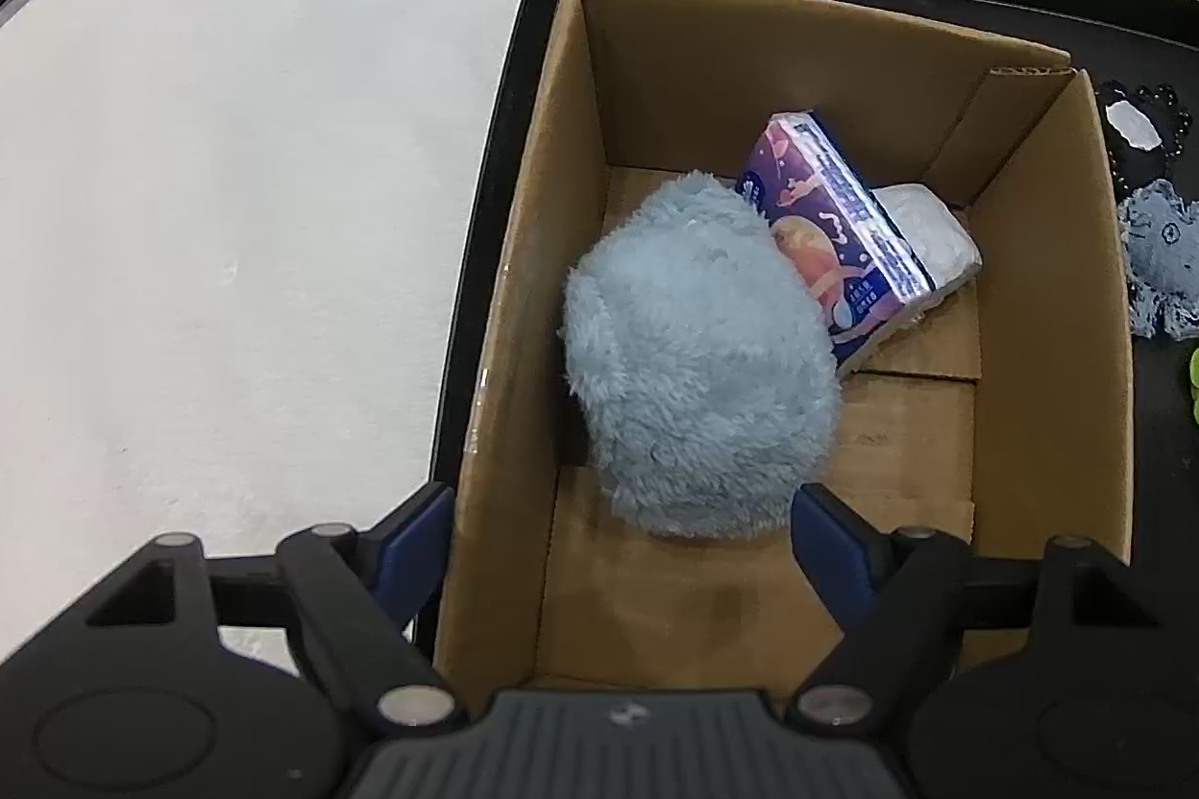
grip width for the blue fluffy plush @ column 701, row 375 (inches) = 2.5
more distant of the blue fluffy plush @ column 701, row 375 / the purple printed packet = purple printed packet
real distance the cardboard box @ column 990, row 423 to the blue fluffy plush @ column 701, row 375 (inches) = 4.5
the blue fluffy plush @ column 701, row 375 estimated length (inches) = 3.8
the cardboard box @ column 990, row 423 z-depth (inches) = 8.3
